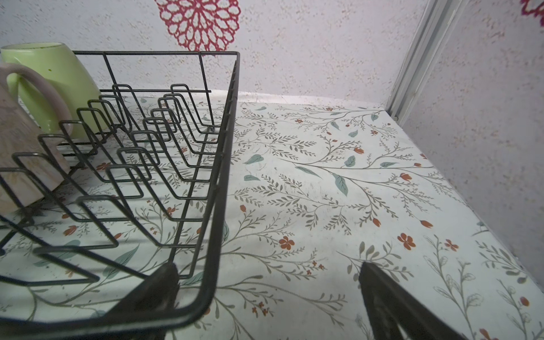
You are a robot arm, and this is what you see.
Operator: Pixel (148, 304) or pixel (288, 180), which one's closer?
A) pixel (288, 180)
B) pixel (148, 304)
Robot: B
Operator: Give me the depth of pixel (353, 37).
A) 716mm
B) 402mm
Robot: B
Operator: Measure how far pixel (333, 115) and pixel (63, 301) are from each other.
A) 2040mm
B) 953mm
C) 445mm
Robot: C
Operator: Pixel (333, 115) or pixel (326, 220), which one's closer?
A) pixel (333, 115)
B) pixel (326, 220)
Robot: B
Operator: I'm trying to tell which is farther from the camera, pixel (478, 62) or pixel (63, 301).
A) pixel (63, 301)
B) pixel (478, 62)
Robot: B
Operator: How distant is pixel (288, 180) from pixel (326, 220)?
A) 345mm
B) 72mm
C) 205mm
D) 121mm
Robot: B
